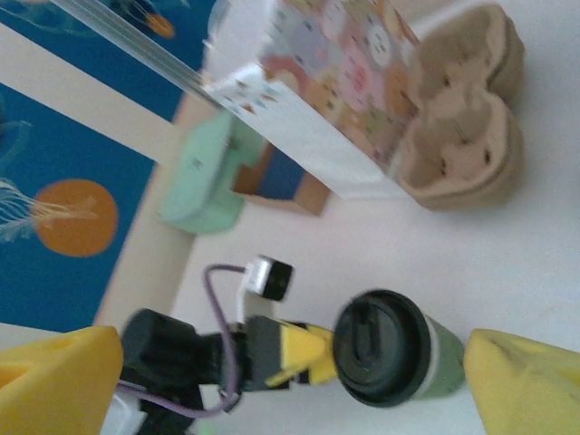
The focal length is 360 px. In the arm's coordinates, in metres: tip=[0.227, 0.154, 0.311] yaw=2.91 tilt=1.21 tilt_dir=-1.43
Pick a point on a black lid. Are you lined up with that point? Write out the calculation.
Black lid: at (381, 346)
Where the gripper would land if lowered vertically: (564, 419)
Offset right in the picture: about -0.074 m
Offset up in the picture: about 0.043 m
Picture right, in the arm's axes = (cos(yaw), sin(yaw)) = (cos(2.91), sin(2.91)) = (-0.973, 0.230)
Picture up, in the arm's axes = (-sin(yaw), cos(yaw)) = (-0.230, -0.973)
Move = offset right * picture right + offset up * picture up = -0.074 * (-0.973, 0.230) + 0.043 * (-0.230, -0.973) = (0.062, -0.059) m
Goal = tip + move = (0.227, 0.154) + (0.062, -0.059) = (0.289, 0.095) m
Length of the move = sqrt(0.062^2 + (-0.059)^2) = 0.086 m
Lined up (within 0.02 m)? 0.086 >= 0.02, so no
